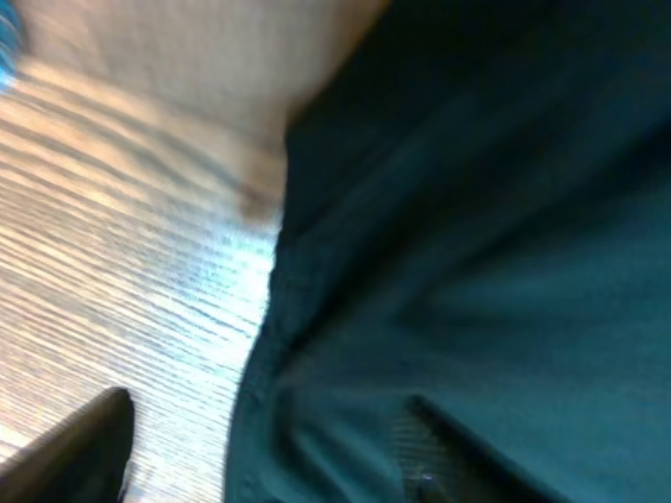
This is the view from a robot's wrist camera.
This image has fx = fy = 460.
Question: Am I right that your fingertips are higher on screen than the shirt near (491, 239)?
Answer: No.

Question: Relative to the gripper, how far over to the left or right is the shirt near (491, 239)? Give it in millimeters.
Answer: It comes to 51 mm right.

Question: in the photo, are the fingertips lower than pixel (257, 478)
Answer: No.

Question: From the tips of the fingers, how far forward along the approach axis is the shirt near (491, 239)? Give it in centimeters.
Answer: Estimated 2.3 cm.

